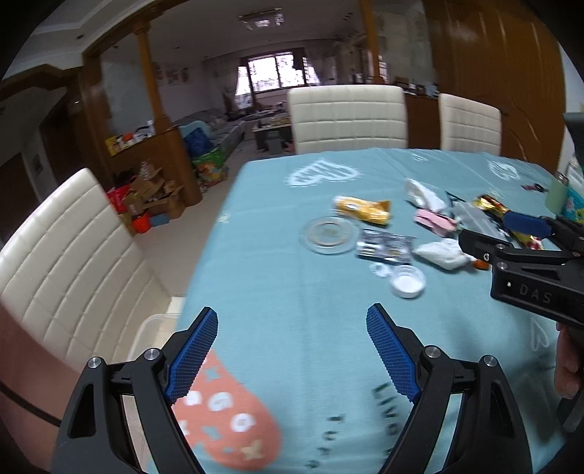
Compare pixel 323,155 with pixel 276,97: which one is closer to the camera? pixel 323,155
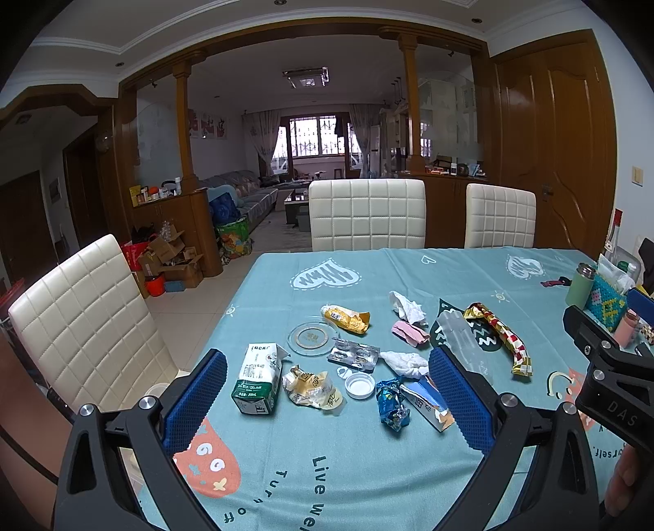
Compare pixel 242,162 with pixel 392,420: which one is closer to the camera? pixel 392,420
